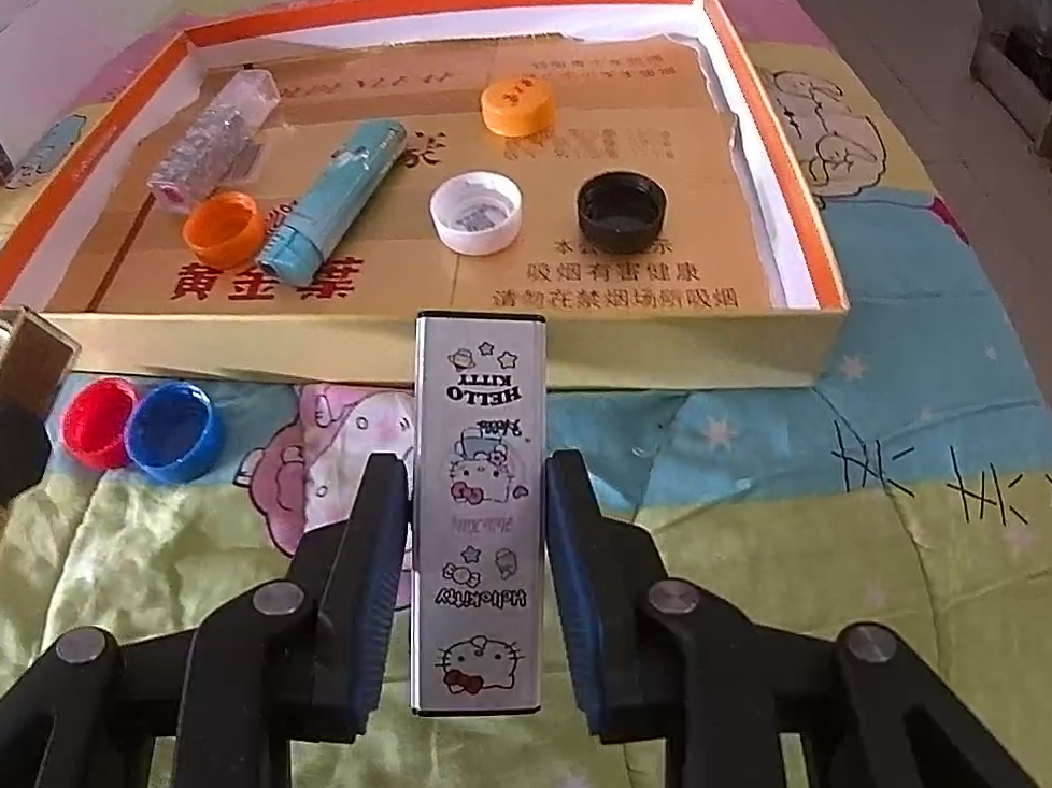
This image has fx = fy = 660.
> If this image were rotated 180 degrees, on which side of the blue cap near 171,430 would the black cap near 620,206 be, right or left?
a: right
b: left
b
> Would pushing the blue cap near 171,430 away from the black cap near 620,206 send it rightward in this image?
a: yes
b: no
b
